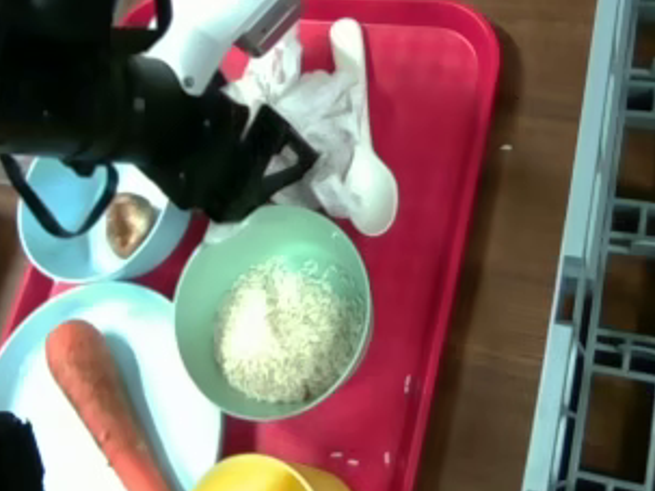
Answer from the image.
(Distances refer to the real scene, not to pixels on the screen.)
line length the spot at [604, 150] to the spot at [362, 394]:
0.19 metres
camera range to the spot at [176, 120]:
0.35 metres
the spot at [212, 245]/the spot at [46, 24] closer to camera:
the spot at [46, 24]
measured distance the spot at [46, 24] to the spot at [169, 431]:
0.26 metres
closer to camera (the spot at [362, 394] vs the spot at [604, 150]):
the spot at [604, 150]
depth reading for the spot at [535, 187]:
0.40 metres
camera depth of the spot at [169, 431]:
0.44 metres
